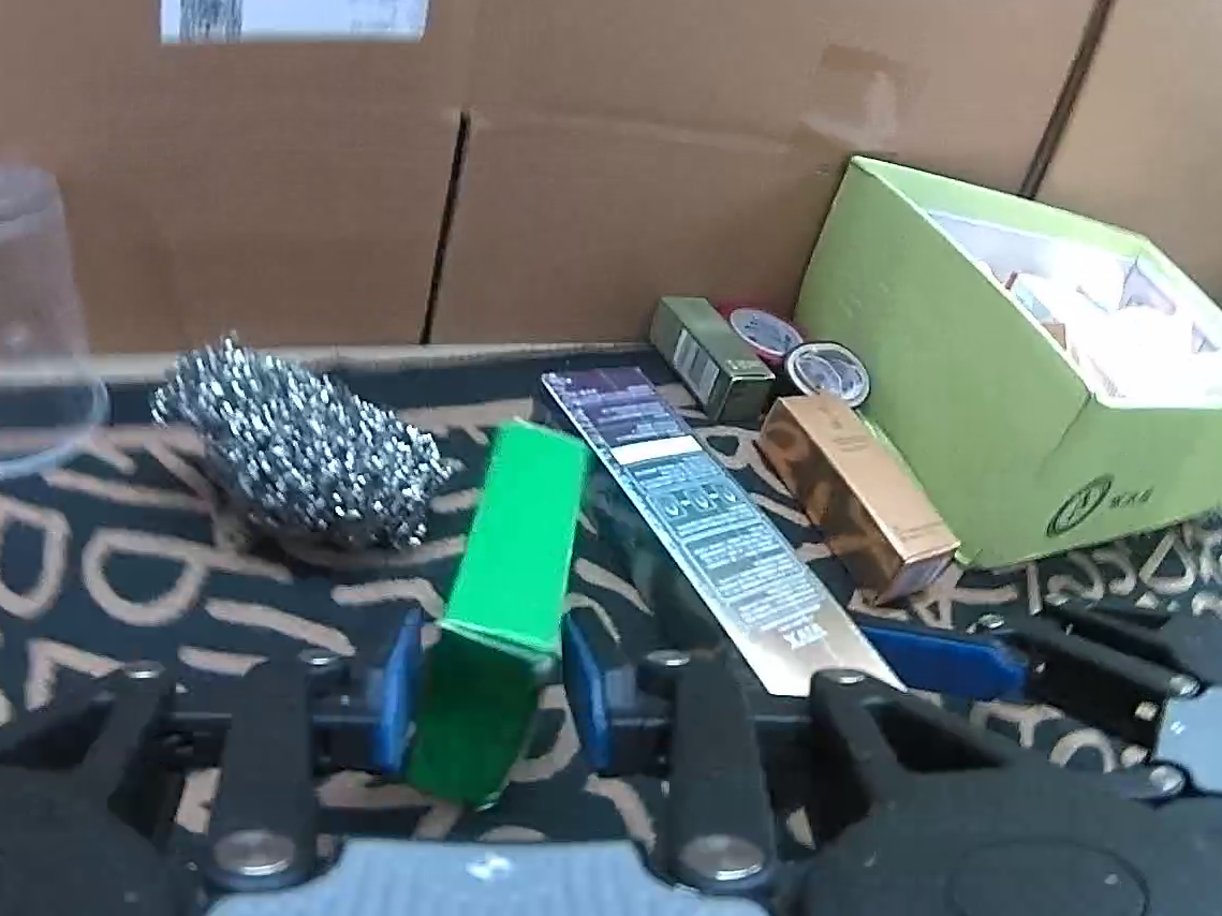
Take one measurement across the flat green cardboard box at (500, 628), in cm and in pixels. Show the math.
Physical size ≈ 7.7 cm
Edges: (449, 802), (560, 431)
Size in pixels = √((560 - 449)² + (802 - 431)²) = 387 px
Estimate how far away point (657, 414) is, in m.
0.246
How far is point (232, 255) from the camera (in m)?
0.247
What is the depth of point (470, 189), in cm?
26.1
